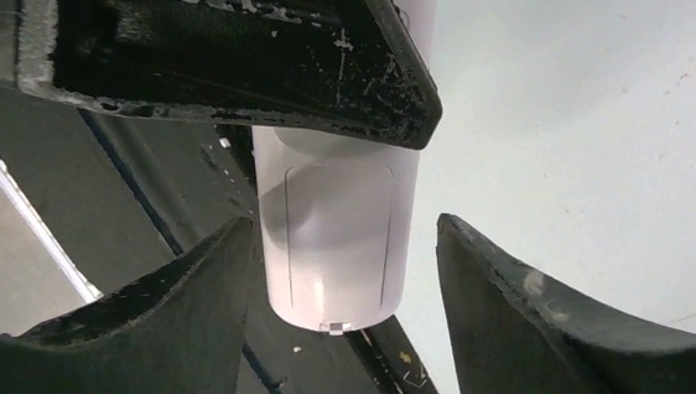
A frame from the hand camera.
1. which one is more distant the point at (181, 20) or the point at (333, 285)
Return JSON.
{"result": "point at (333, 285)"}
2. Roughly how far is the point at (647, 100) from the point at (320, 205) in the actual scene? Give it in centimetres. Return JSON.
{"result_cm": 20.2}
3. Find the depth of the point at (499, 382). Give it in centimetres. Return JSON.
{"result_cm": 8.8}
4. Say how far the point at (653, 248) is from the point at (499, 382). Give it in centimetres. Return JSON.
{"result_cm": 24.2}
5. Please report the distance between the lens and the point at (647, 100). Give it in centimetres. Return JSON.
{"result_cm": 26.0}
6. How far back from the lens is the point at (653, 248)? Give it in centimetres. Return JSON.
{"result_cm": 28.6}
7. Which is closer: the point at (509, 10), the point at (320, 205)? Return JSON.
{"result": "point at (320, 205)"}
